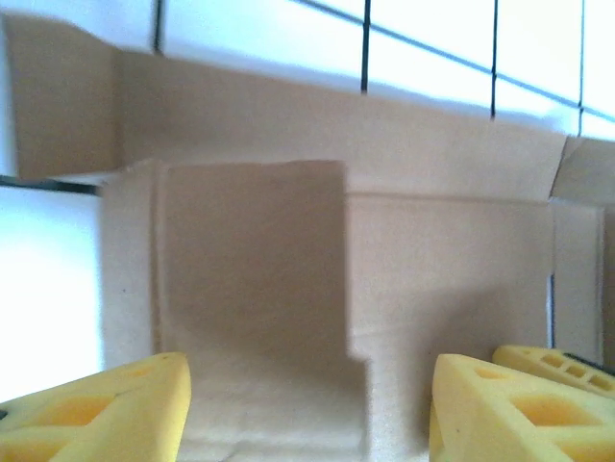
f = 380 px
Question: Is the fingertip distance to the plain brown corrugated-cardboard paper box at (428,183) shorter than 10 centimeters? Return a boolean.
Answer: false

